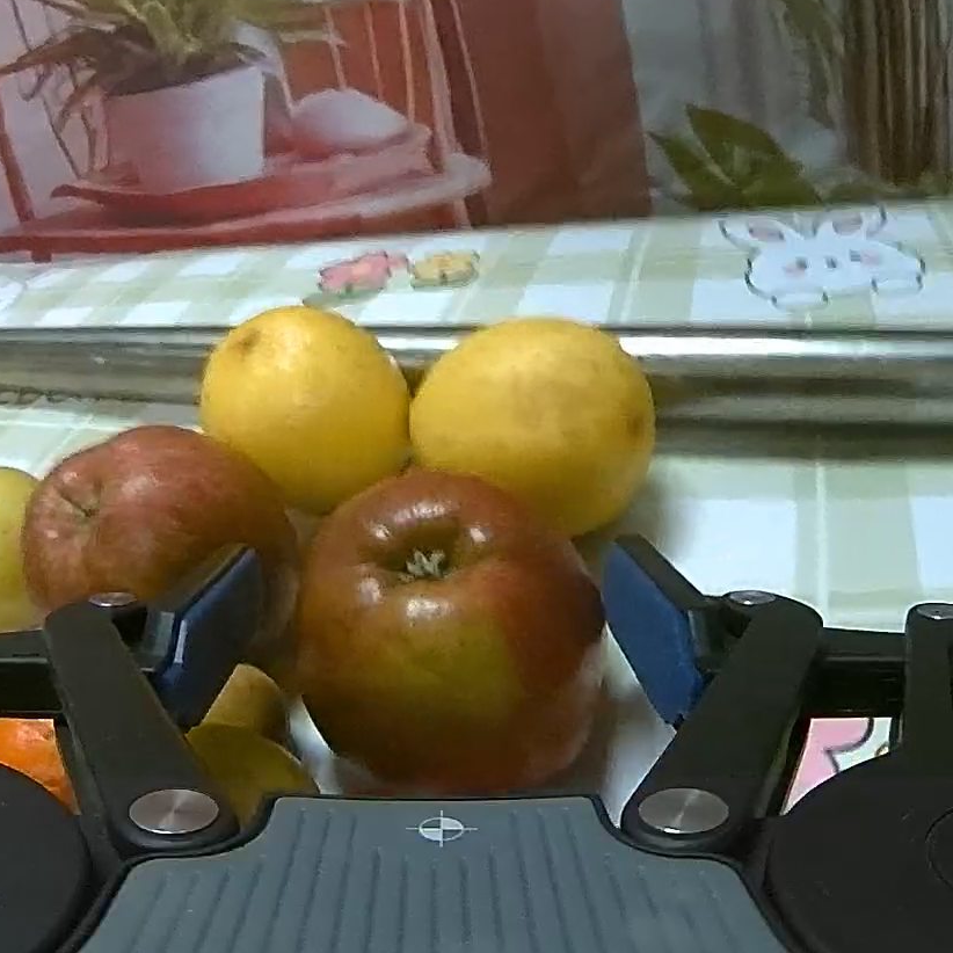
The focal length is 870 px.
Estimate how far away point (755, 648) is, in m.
0.086
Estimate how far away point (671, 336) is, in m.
0.235
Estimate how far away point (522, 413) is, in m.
0.195
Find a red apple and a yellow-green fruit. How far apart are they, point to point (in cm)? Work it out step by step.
Red apple: at (448, 619), depth ≈ 13.8 cm
Yellow-green fruit: at (531, 405), depth ≈ 19.5 cm
Gap across the image ≈ 3.7 cm
Depth gap = 19.5 - 13.8 = 5.7 cm
Total distance = sqrt(gap across the image^2 + depth gap^2) = sqrt(3.7^2 + 5.7^2) = 6.8 cm
